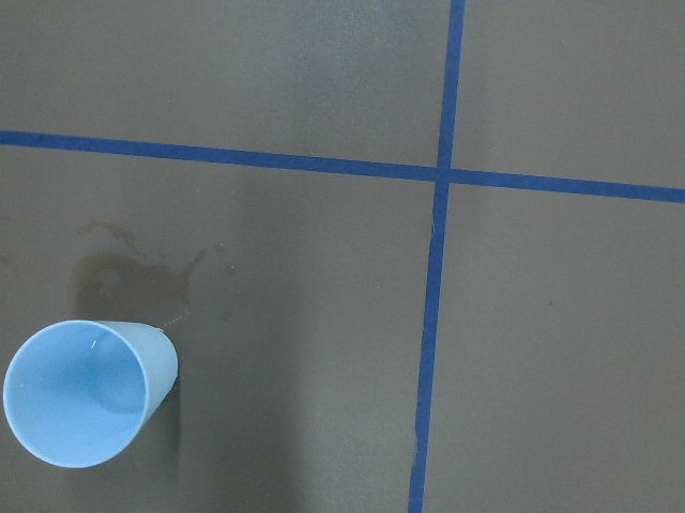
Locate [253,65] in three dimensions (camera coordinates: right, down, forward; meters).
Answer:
(-0.063, -0.132, 0.344)

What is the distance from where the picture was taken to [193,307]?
34.1cm

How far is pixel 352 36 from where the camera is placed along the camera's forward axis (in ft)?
1.13

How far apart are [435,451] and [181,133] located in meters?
0.28

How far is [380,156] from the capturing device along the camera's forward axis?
0.34m

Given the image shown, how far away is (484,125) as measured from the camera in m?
0.35

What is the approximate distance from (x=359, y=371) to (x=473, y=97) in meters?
0.21

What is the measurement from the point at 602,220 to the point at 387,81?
18.0cm

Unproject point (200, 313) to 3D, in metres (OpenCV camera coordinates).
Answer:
(-0.098, 0.041, 0.341)

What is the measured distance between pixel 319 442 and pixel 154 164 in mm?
225

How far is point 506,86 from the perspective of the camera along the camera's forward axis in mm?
347

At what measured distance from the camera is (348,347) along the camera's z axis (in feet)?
1.12

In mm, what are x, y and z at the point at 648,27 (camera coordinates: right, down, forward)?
(217, -162, 349)

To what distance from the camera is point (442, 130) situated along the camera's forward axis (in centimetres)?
34.6

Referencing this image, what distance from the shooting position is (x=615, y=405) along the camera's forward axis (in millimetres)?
346

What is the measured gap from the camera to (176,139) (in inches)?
13.49

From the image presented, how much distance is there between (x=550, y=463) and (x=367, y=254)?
0.19 m

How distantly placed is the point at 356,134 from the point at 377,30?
75 mm
